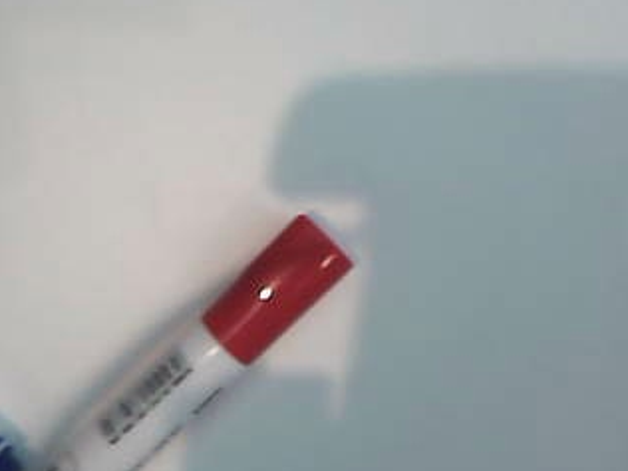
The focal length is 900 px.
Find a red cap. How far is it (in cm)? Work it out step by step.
Position in the image: (303, 263)
Opposite edges: (222, 343), (329, 236)
Size in pixels = sqrt((329 - 222)^2 + (343 - 236)^2) = 151 px
True size: about 3.1 cm
Depth = focal length * true size / size in pixels = 900 * 3.1 / 151 = 18.5 cm
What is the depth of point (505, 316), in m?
0.193
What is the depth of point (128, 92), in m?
0.200
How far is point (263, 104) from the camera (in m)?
0.197
